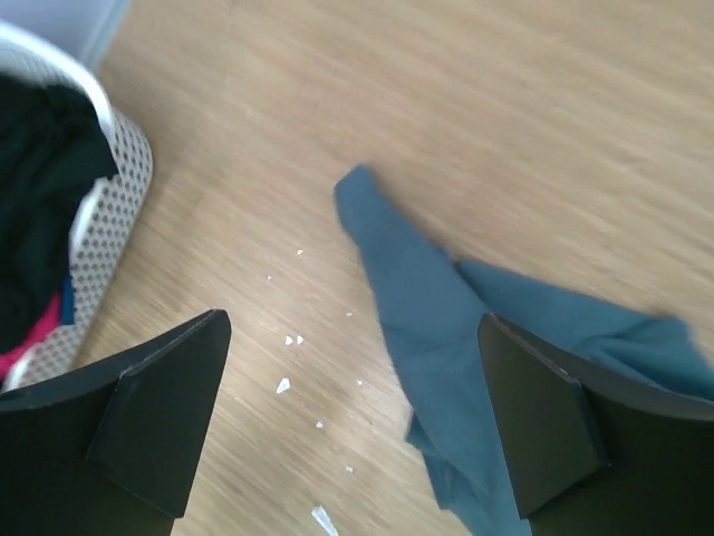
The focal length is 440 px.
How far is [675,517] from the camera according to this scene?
2.40 inches

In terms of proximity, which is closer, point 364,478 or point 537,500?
point 537,500

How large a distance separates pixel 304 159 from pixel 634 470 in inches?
14.41

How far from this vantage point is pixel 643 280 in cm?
33.2

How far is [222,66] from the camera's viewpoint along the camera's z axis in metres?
0.416

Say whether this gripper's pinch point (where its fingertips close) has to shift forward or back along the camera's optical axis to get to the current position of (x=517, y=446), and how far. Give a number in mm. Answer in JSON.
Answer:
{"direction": "back", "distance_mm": 37}

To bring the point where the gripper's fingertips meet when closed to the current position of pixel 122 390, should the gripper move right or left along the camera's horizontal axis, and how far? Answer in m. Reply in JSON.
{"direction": "left", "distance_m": 0.042}

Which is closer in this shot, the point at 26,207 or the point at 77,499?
the point at 77,499

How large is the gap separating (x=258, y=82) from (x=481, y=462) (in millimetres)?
373

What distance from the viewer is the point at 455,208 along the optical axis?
1.197ft

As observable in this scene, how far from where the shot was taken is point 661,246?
330mm

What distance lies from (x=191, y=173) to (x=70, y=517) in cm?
38.8

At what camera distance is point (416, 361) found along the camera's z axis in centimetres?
33.8

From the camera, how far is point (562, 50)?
348 millimetres

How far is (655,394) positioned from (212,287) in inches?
15.22

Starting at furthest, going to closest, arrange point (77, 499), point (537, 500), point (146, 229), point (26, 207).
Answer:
point (146, 229) → point (26, 207) → point (537, 500) → point (77, 499)

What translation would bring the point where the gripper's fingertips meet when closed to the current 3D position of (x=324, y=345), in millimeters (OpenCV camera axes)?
(-28, 51, 238)

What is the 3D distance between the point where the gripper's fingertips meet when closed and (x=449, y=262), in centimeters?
22.8

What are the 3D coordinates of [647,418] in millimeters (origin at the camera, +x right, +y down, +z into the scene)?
(41, 21, 62)

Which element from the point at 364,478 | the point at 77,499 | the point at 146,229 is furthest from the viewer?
the point at 146,229

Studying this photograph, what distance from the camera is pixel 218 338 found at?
13.8 centimetres

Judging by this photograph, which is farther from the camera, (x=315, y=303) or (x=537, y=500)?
(x=315, y=303)

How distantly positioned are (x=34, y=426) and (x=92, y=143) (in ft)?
1.050

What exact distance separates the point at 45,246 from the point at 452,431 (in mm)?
330

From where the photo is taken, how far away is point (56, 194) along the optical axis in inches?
12.68

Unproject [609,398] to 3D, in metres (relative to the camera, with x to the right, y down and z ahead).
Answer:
(0.043, 0.022, 0.074)

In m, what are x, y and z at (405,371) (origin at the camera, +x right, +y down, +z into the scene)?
(0.037, 0.081, 0.343)
